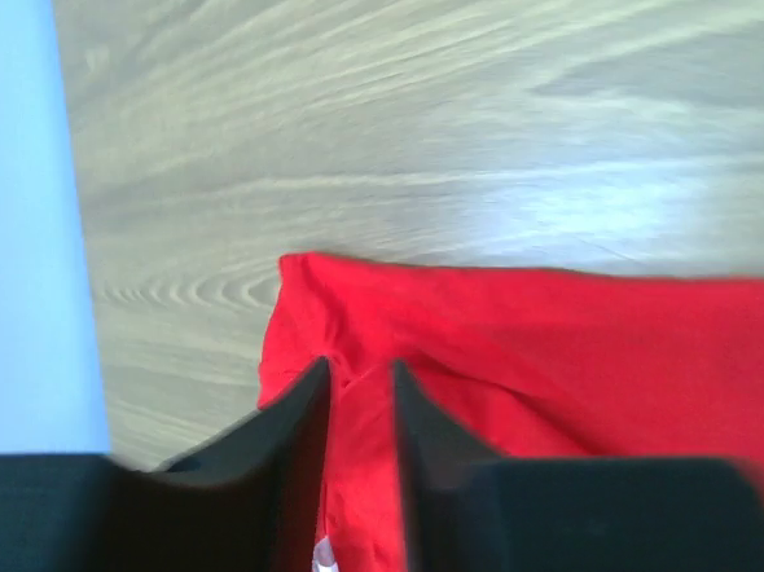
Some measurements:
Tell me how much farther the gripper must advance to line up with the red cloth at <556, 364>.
2.2 centimetres.
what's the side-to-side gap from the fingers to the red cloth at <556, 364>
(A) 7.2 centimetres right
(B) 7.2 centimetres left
A
